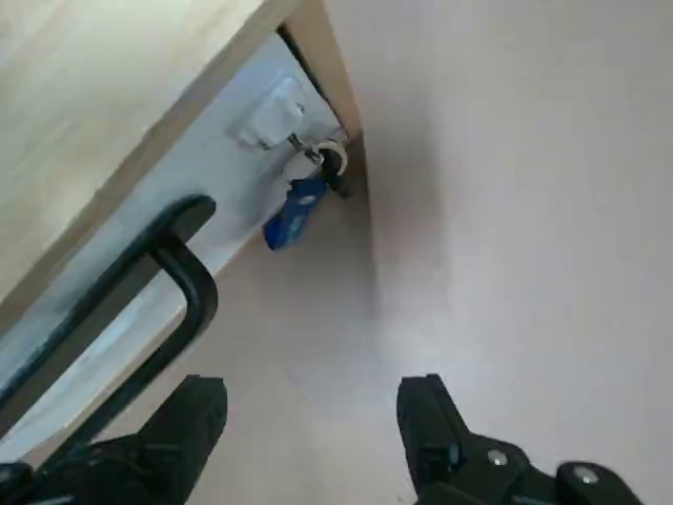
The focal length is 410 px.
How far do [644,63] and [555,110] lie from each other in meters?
0.06

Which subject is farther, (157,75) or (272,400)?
(272,400)

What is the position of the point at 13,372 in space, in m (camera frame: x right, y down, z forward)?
(-0.112, 0.040, 0.138)

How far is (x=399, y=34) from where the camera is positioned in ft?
0.90

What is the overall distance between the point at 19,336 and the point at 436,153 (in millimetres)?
250

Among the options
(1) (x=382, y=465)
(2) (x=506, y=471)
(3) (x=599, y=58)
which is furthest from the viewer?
(1) (x=382, y=465)

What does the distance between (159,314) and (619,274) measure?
311mm

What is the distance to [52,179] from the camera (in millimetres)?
93

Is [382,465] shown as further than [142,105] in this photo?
Yes

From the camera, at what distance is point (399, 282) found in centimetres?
29.8

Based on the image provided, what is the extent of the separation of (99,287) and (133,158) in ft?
0.21

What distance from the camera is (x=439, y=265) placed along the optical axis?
293 mm

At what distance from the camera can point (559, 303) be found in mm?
286

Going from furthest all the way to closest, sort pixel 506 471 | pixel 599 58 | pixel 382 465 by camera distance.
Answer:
pixel 382 465 → pixel 599 58 → pixel 506 471

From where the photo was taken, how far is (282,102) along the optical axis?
127 mm

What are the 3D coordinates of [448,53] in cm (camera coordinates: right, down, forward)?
(7.3, -13.8, 27.3)

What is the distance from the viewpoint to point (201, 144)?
0.374 ft

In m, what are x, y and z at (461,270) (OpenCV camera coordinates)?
(0.087, 0.010, 0.292)

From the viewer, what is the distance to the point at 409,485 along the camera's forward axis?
316 millimetres

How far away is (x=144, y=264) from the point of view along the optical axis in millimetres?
142

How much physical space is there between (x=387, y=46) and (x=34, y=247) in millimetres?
253

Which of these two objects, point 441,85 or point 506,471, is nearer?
point 506,471
